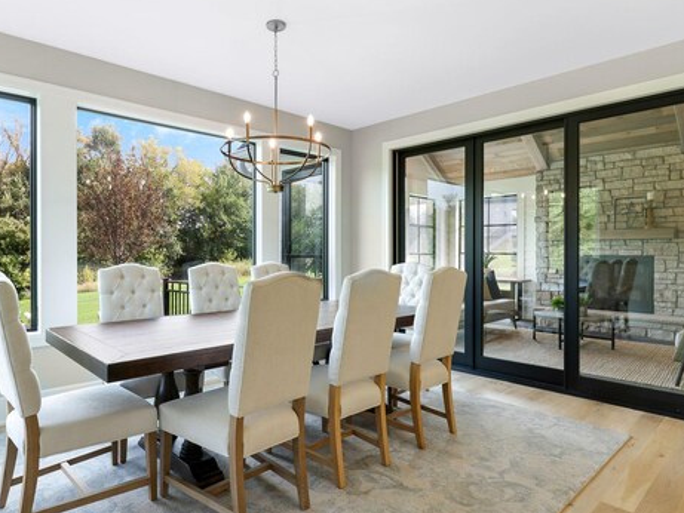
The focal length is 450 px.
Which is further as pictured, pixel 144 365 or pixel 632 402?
pixel 632 402

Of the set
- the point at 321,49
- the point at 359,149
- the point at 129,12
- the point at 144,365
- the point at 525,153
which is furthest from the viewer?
the point at 359,149

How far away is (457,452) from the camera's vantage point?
274 centimetres

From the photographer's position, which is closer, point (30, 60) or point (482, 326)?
point (30, 60)

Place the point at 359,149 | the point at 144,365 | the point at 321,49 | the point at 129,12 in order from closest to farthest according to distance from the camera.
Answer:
the point at 144,365 < the point at 129,12 < the point at 321,49 < the point at 359,149

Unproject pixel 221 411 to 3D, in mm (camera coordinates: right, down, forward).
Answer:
(-531, 677, 1944)

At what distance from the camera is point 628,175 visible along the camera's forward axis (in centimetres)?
377

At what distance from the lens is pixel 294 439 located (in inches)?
80.3

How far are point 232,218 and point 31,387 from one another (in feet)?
10.2

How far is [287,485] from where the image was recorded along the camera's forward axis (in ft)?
7.40

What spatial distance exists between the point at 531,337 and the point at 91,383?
12.5 feet

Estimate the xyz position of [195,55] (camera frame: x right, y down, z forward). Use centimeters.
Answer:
(-113, -153, 331)

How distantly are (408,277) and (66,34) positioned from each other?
125 inches

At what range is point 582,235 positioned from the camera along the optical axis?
3966 mm

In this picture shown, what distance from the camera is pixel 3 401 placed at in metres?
2.87

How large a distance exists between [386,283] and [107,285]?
1.78 m

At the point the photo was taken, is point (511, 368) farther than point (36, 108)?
Yes

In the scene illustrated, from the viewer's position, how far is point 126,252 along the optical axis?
4011 millimetres

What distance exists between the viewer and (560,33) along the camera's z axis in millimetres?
3226

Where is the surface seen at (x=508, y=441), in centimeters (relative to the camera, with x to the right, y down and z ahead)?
(101, 114, 296)

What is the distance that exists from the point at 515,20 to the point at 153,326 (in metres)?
2.95

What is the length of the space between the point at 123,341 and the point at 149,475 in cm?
62

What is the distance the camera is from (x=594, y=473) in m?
2.59
